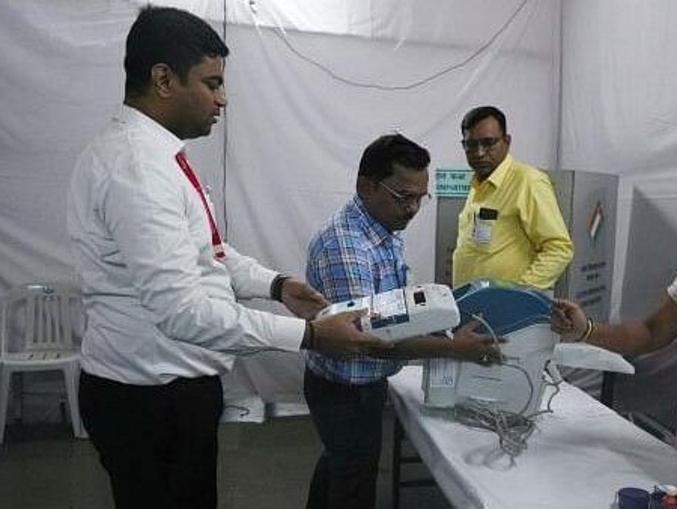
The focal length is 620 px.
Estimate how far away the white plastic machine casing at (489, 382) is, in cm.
148.6
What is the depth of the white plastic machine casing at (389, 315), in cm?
130.0
